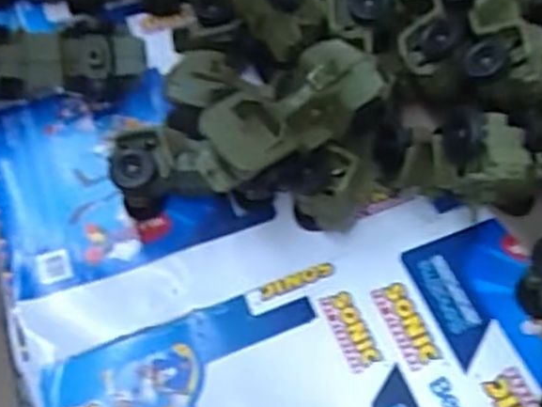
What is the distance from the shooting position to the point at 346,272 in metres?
0.699

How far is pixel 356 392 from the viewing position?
0.633 metres

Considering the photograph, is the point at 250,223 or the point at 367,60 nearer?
the point at 367,60

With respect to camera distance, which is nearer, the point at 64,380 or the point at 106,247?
the point at 64,380

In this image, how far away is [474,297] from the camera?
68.1 centimetres

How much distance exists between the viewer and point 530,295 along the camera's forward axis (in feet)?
2.192

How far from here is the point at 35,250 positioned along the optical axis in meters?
0.715

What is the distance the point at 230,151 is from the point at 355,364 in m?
0.224

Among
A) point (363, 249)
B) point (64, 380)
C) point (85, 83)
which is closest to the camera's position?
point (64, 380)

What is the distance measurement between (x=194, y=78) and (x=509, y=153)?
33.7cm

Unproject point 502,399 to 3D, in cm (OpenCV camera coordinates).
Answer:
(20.5, 17.3, 62.6)

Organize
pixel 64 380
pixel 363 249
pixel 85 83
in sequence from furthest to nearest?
pixel 85 83 → pixel 363 249 → pixel 64 380

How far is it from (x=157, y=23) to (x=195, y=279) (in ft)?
1.164

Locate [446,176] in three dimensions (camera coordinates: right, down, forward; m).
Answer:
(0.154, -0.024, 0.614)

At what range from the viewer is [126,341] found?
0.665m

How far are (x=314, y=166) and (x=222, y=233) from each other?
0.125 meters

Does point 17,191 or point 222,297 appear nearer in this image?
point 222,297

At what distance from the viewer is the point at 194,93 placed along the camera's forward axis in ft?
2.428

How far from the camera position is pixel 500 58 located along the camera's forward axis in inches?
25.19

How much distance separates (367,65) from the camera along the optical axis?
0.656 metres

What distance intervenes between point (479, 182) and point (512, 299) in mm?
154

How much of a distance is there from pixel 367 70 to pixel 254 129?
0.124 metres

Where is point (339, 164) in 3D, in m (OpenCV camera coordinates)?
(0.066, -0.038, 0.682)
